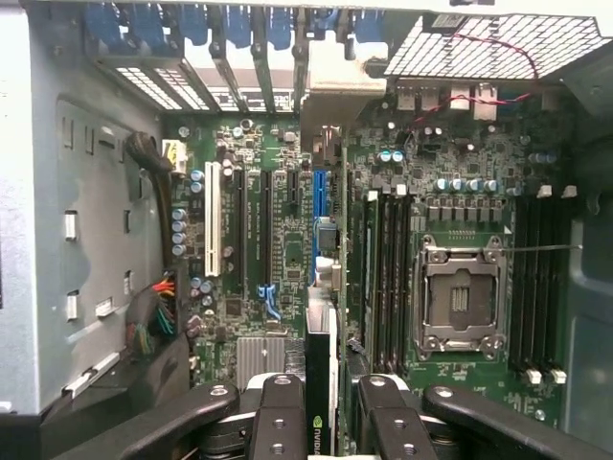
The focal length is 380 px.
distance camera to the spot at x=33, y=80 (centimetres): 15
the spot at x=442, y=377 depth (from camera) (centimetres): 31
the spot at x=442, y=377 to the spot at x=275, y=145 dist (centimetres): 23
the spot at x=275, y=145 depth value (centimetres): 29
real distance the spot at x=33, y=80 to the spot at x=494, y=274 (centimetres): 32
the spot at x=492, y=211 depth from viewpoint (centimetres): 30
